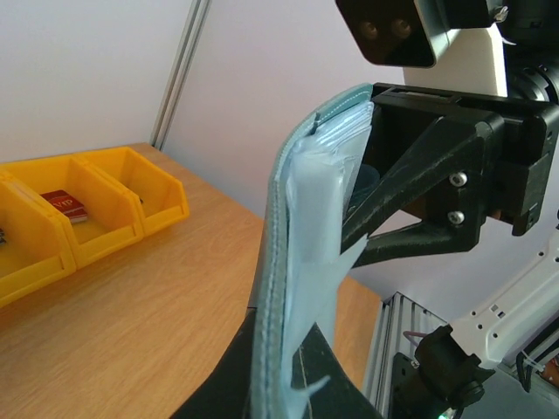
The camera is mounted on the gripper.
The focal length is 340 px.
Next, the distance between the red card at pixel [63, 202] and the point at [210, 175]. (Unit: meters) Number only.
0.396
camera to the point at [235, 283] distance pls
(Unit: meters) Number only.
0.592
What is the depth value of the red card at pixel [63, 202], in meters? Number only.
0.540
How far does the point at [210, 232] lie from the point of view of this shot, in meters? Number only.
0.684
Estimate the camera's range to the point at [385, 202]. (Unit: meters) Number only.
0.136
